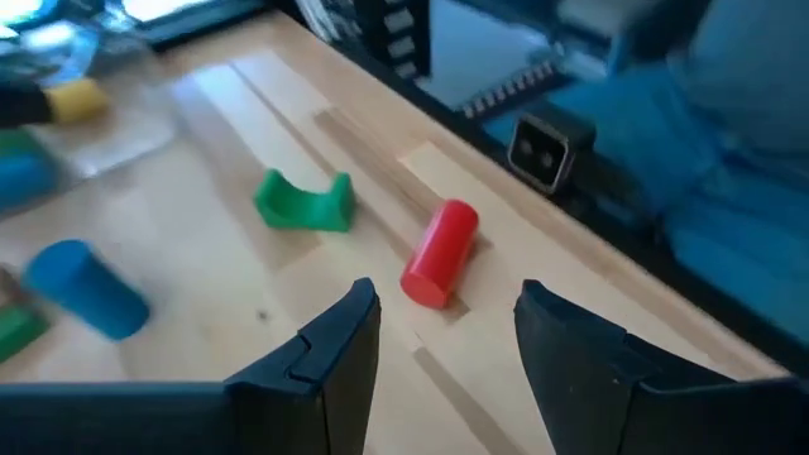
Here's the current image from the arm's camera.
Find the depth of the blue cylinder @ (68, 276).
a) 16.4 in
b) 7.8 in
b)
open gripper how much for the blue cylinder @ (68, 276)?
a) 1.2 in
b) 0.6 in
a)
